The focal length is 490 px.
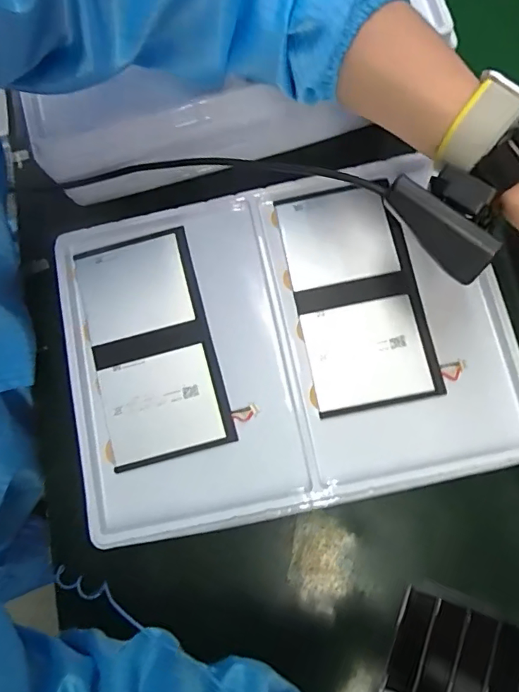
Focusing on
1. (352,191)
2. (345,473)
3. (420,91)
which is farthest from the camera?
(352,191)

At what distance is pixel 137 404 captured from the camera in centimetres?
36.8

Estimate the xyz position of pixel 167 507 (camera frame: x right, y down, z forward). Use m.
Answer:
(-0.066, 0.116, 0.353)

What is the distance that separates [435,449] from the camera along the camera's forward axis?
0.343 metres

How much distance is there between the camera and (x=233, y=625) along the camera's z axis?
1.158 feet

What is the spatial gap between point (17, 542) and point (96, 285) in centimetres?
28.0

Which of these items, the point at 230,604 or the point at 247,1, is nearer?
the point at 247,1

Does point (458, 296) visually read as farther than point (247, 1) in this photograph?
Yes

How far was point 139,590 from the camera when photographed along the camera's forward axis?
1.190ft

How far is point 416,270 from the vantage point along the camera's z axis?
1.210 ft

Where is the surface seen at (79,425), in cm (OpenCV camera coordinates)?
(-13.7, 6.1, 37.4)

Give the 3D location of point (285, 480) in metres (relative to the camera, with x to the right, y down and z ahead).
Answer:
(0.018, 0.096, 0.349)

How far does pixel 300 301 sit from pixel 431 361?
0.348ft

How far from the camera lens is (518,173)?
0.263 m

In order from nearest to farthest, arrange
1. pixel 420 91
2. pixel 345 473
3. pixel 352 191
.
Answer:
pixel 420 91
pixel 345 473
pixel 352 191

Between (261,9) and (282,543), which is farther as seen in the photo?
(282,543)

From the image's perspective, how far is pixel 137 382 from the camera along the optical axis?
1.218ft

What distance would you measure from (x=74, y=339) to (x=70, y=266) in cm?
6.0

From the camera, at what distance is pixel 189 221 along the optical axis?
0.396 m

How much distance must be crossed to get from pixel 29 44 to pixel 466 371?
34.6 centimetres

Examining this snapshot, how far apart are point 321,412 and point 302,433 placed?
0.020m

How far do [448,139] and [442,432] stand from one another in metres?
0.192

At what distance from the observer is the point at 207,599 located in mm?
365
